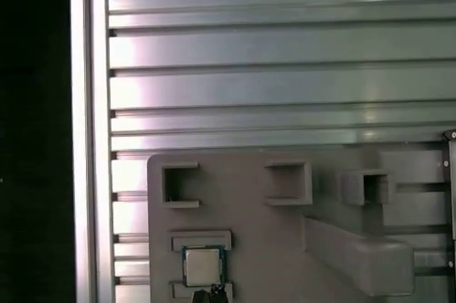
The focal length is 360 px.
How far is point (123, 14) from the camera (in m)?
0.354
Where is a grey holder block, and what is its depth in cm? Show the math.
Pixel: (369, 186)
Edges: (339, 187), (394, 187)
Span in pixels = 394 − 339 = 55 px
Physical span ≈ 4.6 cm
Distance = focal length × physical span ÷ span in pixels = 360 × 4.6 ÷ 55 = 30.1 cm
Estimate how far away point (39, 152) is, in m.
1.234
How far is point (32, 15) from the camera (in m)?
1.248
